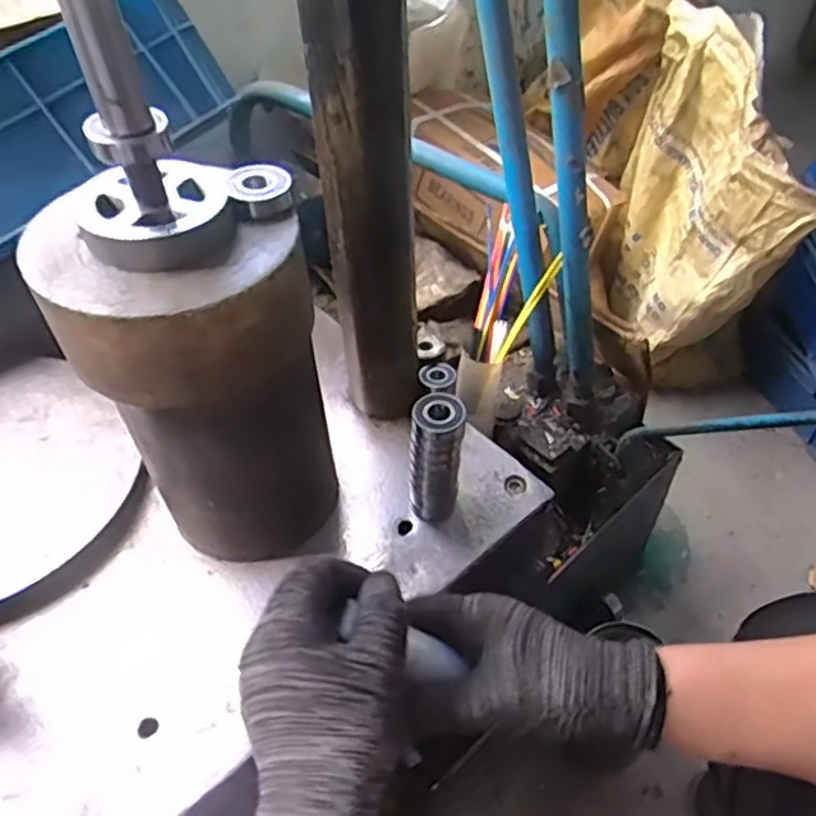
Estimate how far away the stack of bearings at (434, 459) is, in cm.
56.6
